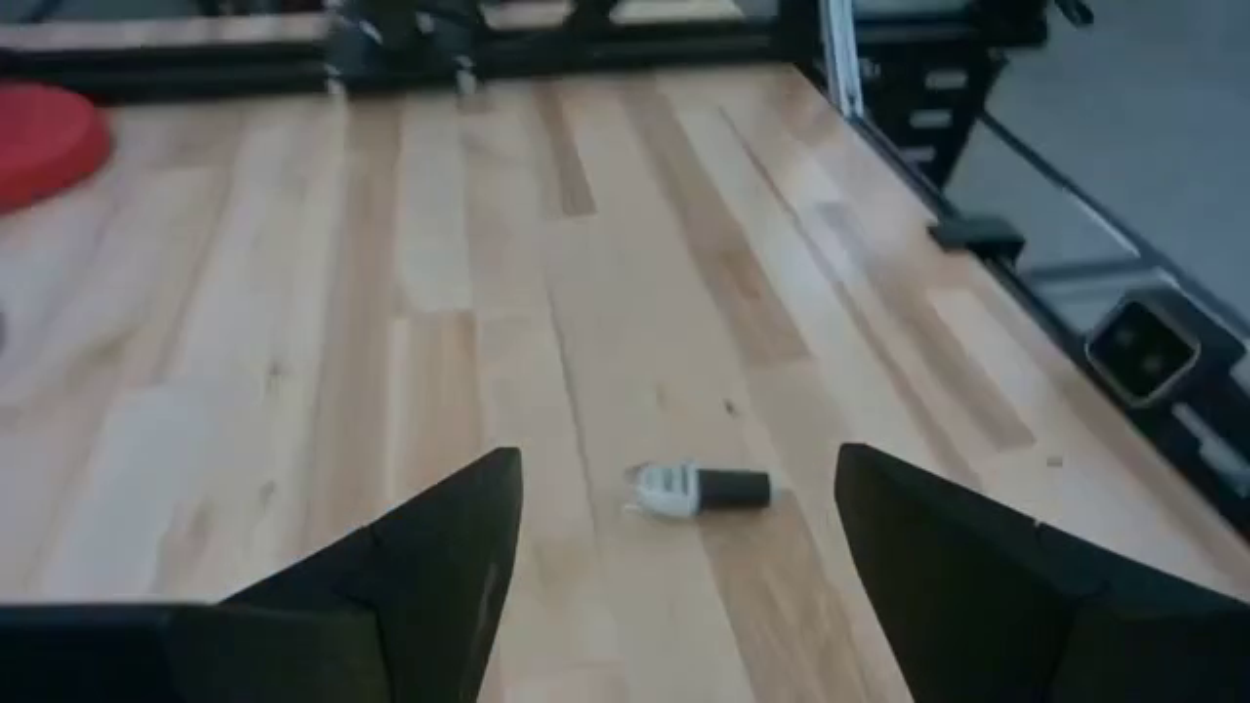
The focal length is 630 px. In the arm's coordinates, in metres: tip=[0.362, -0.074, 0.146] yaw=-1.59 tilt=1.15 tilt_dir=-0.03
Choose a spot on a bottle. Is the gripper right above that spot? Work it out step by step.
Bottle: at (680, 489)
Where the gripper would land: below the image
Offset right in the image: about 0.014 m
Offset up in the image: about 0.089 m
Image right, in the arm's axes = (cos(yaw), sin(yaw)) = (cos(-1.59), sin(-1.59)) = (-0.019, -1.000)
Image up, in the arm's axes = (-sin(yaw), cos(yaw)) = (1.000, -0.019)
Move = offset right * image right + offset up * image up = 0.014 * (-0.019, -1.000) + 0.089 * (1.000, -0.019) = (0.089, -0.016) m
Target = tip + move = (0.362, -0.074) + (0.089, -0.016) = (0.451, -0.090) m
Length of the move = sqrt(0.089^2 + (-0.016)^2) = 0.090 m
Lined up (within 0.02 m)? 0.090 >= 0.02, so no
